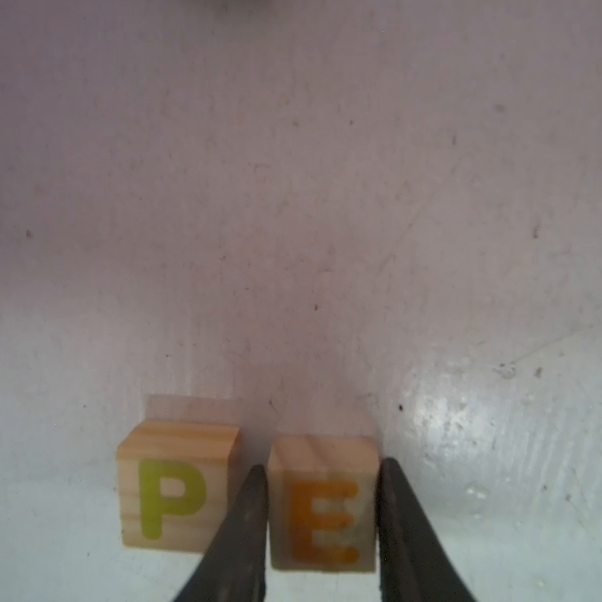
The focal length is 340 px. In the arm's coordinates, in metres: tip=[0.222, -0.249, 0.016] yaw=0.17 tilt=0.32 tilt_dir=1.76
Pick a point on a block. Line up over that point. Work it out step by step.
Block: pixel (322, 471)
Where the gripper would land: (308, 486)
Gap right in the image ~ 0.003 m
Gap up in the image ~ 0.009 m
Image right, in the arm's axes = (cos(yaw), sin(yaw)) = (cos(0.17), sin(0.17)) = (0.986, 0.169)
Image up, in the arm's axes = (-sin(yaw), cos(yaw)) = (-0.169, 0.986)
Move = gap right * image right + gap up * image up = 0.003 * (0.986, 0.169) + 0.009 * (-0.169, 0.986) = (0.001, 0.009) m
Goal = tip + move = (0.222, -0.249) + (0.001, 0.009) = (0.223, -0.240) m
Distance to move = sqrt(0.001**2 + 0.009**2) = 0.009 m
Lined up before the move (within 0.02 m)? 0.009 < 0.02, so yes
